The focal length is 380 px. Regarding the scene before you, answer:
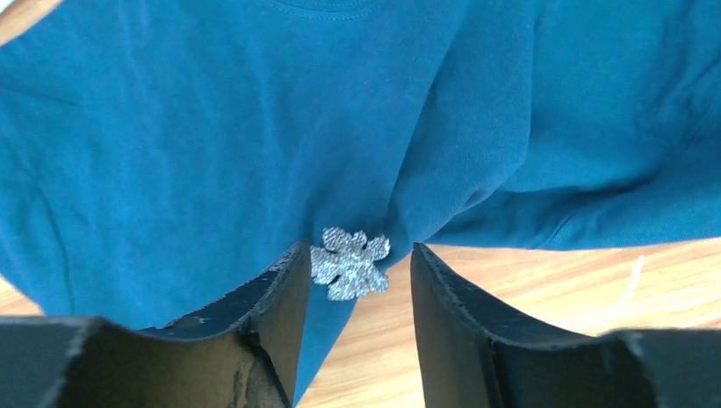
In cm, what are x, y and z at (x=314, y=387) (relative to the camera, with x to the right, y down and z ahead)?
(-2.9, 11.8, 24.3)

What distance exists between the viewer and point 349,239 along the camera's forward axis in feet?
0.533

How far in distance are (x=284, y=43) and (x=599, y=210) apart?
16.6 centimetres

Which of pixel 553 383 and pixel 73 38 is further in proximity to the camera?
pixel 73 38

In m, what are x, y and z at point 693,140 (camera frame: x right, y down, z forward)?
(0.150, -0.029, 0.168)

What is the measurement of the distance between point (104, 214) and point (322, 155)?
14.0 cm

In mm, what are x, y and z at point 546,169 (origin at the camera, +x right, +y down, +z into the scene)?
(83, -15, 168)

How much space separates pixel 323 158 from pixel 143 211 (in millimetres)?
117

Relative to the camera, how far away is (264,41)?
18.7 centimetres

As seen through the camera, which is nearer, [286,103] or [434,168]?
[434,168]

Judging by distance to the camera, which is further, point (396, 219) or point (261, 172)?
point (261, 172)

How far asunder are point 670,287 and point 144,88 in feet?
1.043

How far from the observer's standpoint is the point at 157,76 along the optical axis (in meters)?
0.199

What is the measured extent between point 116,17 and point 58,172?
0.092 metres

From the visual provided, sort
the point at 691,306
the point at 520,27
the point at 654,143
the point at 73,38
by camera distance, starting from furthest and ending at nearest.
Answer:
1. the point at 691,306
2. the point at 73,38
3. the point at 654,143
4. the point at 520,27

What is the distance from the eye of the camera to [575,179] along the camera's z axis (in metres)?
0.169

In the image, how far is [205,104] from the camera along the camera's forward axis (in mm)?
202

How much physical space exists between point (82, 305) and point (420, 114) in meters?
0.227

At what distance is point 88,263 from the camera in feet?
0.738

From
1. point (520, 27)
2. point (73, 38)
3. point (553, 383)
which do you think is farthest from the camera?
point (73, 38)

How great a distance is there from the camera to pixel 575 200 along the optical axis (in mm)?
175

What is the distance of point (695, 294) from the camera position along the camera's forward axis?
0.719 ft

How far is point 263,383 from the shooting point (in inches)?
3.17
